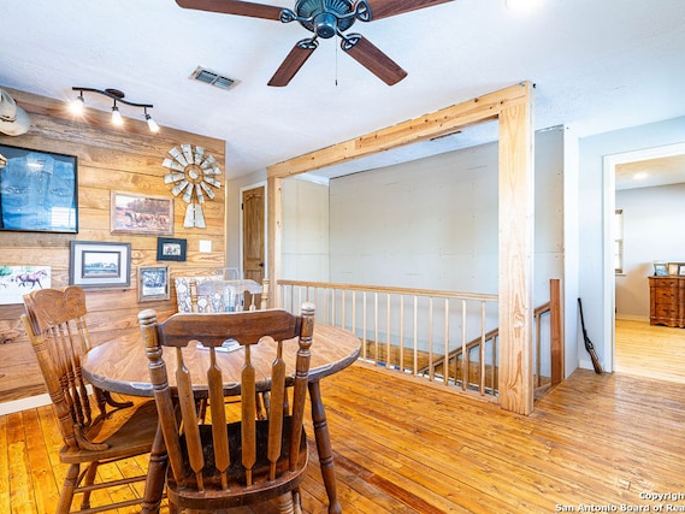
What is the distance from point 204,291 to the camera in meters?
1.86

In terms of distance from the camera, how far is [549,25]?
1.95 meters

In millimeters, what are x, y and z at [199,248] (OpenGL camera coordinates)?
(-1460, 86, -3593)

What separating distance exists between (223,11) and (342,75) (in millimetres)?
1128

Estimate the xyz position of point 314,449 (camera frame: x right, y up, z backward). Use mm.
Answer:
(-164, -1125, -2084)

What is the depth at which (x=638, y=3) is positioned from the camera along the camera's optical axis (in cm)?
179

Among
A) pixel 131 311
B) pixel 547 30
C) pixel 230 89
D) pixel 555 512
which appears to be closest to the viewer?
pixel 555 512

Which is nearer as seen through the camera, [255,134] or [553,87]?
[553,87]

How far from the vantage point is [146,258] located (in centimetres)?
325

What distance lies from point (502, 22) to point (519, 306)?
5.82 ft

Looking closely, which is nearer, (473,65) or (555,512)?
(555,512)

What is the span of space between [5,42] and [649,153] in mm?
4984

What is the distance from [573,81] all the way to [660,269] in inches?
205

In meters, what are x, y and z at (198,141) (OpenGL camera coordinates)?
(-1.48, 1.18, -3.61)

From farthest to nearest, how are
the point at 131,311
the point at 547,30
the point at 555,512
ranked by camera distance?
the point at 131,311 > the point at 547,30 > the point at 555,512

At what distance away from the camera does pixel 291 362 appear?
1.33 metres

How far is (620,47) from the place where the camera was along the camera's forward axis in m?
2.16

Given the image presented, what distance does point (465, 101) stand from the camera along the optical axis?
9.36ft

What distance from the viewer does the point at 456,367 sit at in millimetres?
4355

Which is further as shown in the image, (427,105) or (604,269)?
(604,269)

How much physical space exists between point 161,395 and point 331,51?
2.04 m

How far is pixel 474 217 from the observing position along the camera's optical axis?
423 centimetres

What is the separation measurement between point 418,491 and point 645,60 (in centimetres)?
289
